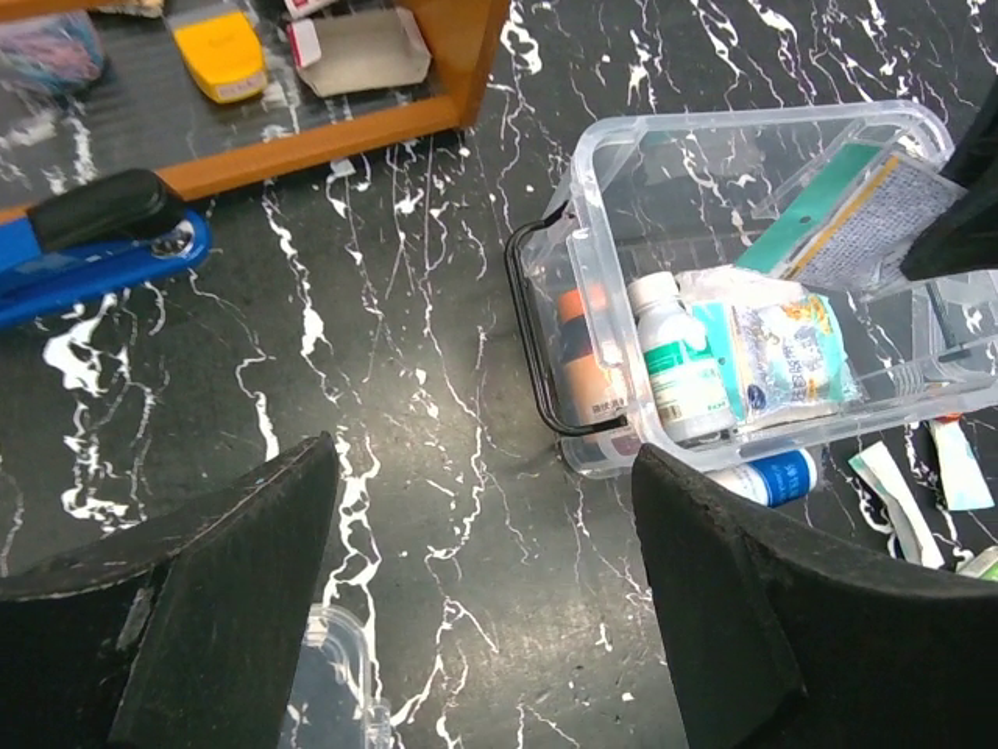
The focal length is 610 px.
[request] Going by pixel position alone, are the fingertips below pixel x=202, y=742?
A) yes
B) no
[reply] B
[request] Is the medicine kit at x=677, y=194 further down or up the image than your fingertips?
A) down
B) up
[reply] B
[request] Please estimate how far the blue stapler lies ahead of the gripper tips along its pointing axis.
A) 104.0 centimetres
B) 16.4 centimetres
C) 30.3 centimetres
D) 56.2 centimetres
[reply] B
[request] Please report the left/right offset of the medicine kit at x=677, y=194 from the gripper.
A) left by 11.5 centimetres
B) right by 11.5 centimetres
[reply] B
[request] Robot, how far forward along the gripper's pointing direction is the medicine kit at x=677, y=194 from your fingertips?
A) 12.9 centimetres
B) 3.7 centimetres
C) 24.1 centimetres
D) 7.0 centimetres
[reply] C
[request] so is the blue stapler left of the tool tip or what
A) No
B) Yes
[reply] B
